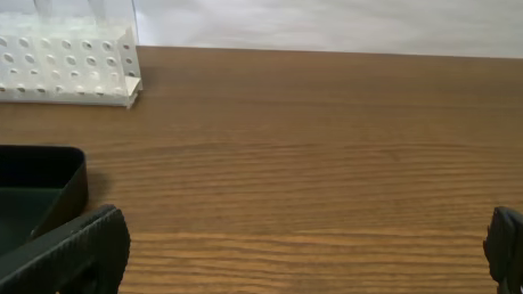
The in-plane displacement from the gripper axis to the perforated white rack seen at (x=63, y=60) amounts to 28.2 cm left and 7.2 cm down.
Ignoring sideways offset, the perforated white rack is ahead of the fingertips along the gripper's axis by 32.2 cm.
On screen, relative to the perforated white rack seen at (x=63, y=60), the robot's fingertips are lower.
